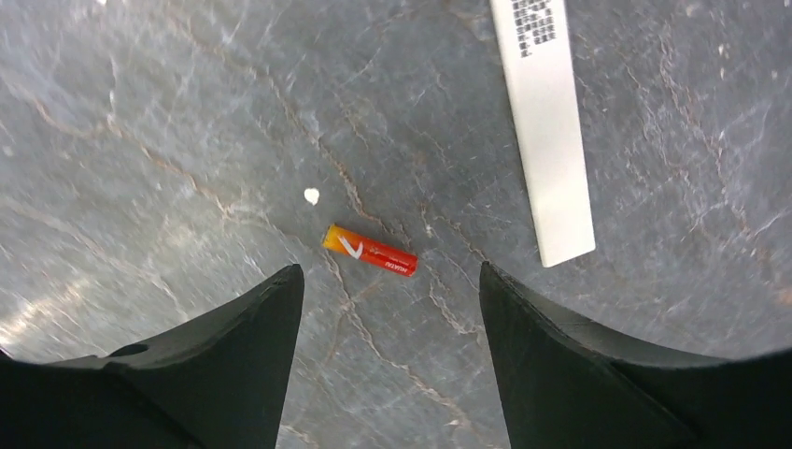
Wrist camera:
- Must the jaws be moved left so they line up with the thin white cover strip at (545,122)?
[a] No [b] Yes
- a
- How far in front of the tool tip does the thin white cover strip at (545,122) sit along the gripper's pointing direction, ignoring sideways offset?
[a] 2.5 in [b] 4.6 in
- a
